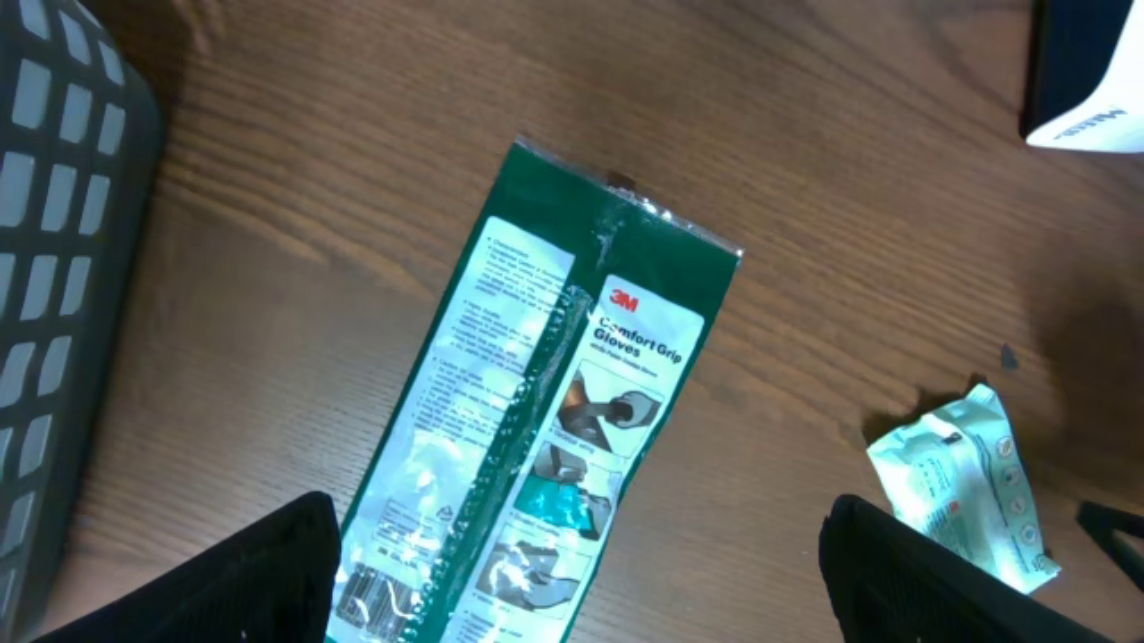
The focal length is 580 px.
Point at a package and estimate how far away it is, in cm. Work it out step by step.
Position in the image: (581, 302)
Endpoints: (406, 384), (629, 482)
Span in pixels = sqrt((629 - 406)^2 + (482 - 384)^2) = 244 px
Physical span ≈ 12.9 cm
Distance = focal length * physical span / span in pixels = 580 * 12.9 / 244 = 30.7 cm
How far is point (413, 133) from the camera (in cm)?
30.9
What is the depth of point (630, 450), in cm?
30.8
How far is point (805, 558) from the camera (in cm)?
33.7
